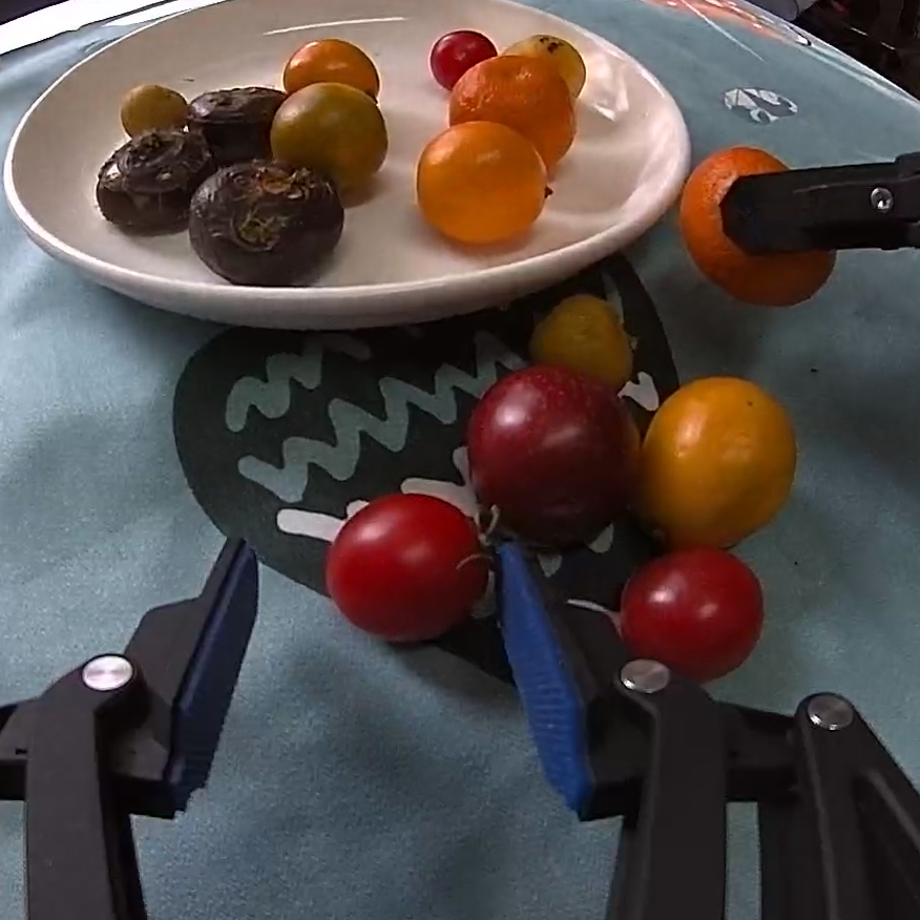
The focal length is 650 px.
(1) Of the red cherry tomato at pixel (404, 578) or the dark red plum, which would a left-moving sweep hit last?
Solution: the red cherry tomato
(2) If this photo were mirrored horizontally, would the dark red plum appear to the right or left of the orange-yellow fruit at pixel (717, 461)?
Solution: right
(3) If the red cherry tomato at pixel (404, 578) tows the small yellow fruit at pixel (581, 341) behind it, which way is the pair heading in the image, left or right?
Solution: left
